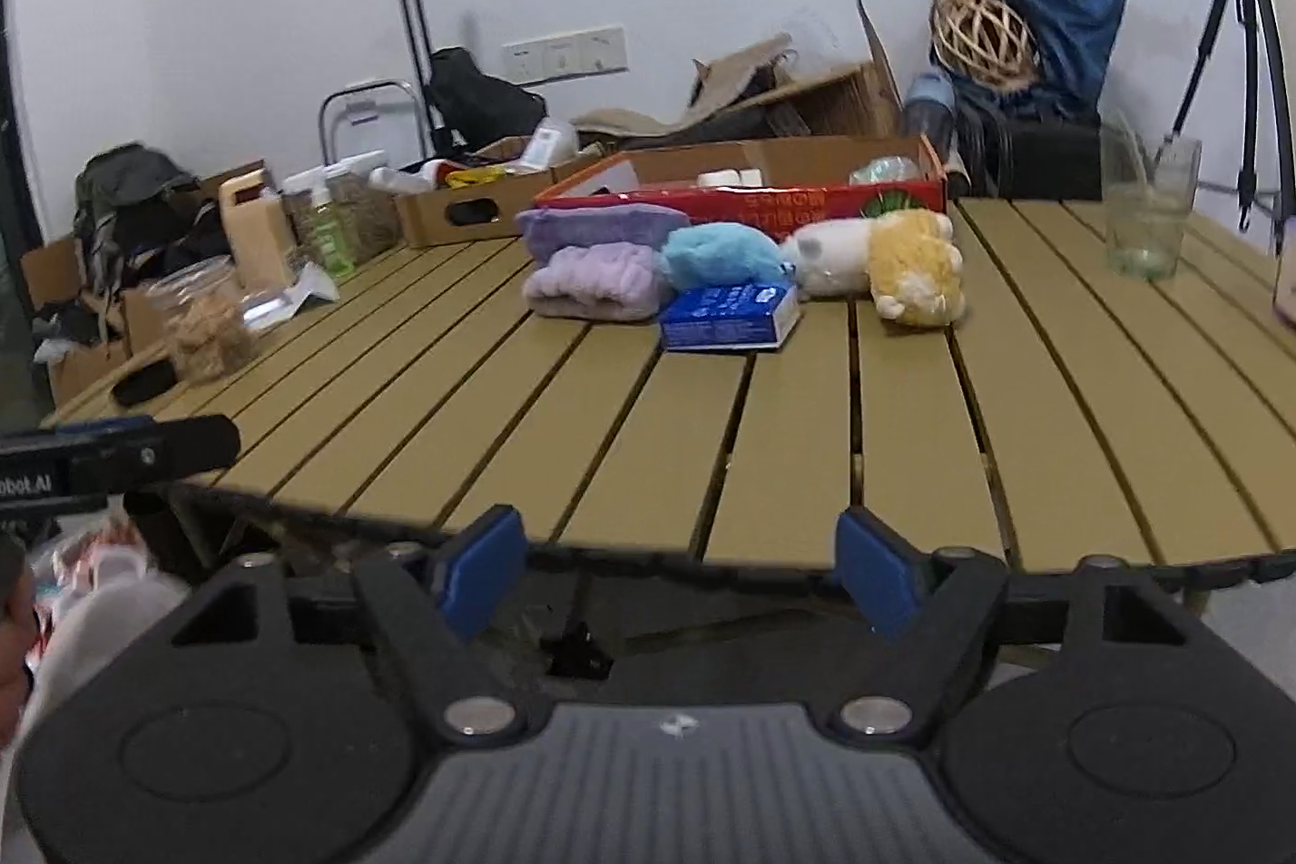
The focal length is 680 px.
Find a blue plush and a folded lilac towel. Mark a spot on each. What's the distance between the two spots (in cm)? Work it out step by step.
Blue plush: at (721, 253), depth ≈ 41.9 cm
Folded lilac towel: at (599, 280), depth ≈ 44.1 cm
Difference across the image ≈ 8.1 cm
Depth difference = 44.1 - 41.9 = 2.2 cm
Distance = √(difference across the image² + depth difference²) = √(8.1² + 2.2²) = 8.4 cm
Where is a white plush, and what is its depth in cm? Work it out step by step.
Location: (830, 253)
Edges: (829, 220), (835, 296)
Size in the image = √((835 - 829)² + (296 - 220)²) = 76 px
True size ≈ 5.1 cm
Depth = focal length · true size / size in the image = 680 · 5.1 / 76 = 45.6 cm
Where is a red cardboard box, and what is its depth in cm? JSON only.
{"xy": [771, 203], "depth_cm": 48.3}
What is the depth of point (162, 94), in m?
1.380
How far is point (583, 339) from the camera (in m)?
0.443
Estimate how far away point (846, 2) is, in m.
1.080
